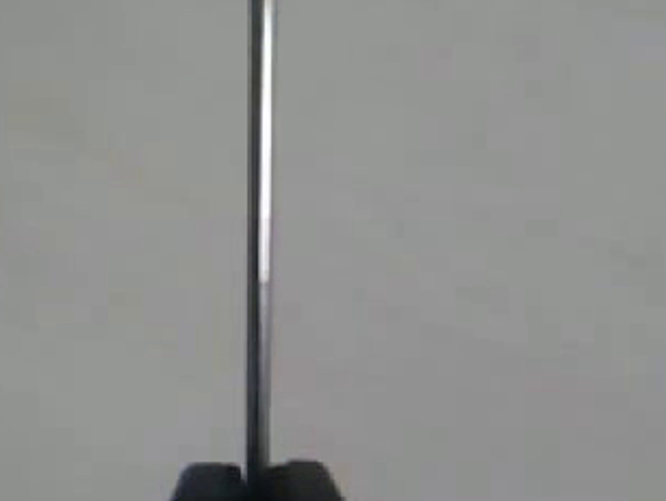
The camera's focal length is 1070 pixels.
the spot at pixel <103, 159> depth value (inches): 10.2
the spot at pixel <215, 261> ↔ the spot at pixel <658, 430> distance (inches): 4.3
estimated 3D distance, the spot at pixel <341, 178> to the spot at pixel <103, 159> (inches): 2.3
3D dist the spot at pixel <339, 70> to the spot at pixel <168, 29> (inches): 1.7
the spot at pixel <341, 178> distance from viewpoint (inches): 10.0
